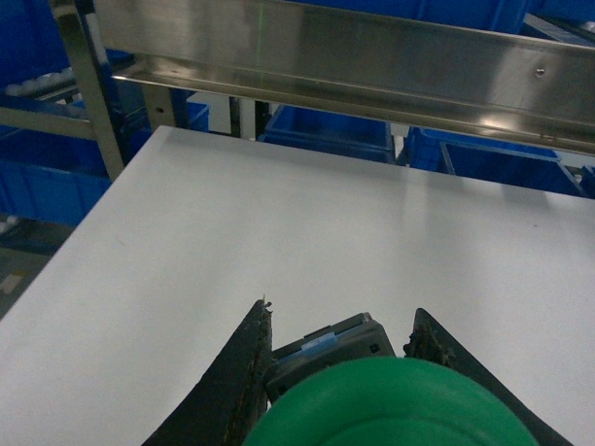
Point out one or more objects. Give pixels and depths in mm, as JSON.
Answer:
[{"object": "green button", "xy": [377, 410], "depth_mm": 59}]

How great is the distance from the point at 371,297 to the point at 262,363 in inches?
11.29

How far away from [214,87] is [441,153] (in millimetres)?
834

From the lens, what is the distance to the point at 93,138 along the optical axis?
0.66 metres

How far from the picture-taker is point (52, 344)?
1.018 ft

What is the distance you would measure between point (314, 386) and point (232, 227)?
357 mm

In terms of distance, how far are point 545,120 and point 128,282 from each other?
45.2 centimetres

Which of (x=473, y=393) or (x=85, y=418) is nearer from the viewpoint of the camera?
(x=473, y=393)

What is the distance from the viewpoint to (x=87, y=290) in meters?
0.35

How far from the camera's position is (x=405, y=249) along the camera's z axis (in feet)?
1.32

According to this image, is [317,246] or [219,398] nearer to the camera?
[219,398]

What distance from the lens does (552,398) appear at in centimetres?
29.4

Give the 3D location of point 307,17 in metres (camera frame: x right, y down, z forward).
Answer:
(0.010, -0.190, 0.356)

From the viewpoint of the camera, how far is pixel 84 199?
3.294ft

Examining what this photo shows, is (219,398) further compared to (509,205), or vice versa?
(509,205)

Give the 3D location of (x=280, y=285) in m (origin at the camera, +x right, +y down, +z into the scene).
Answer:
(-0.016, 0.058, 0.363)

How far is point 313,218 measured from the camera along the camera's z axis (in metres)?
0.43

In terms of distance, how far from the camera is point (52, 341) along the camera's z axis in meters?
0.31
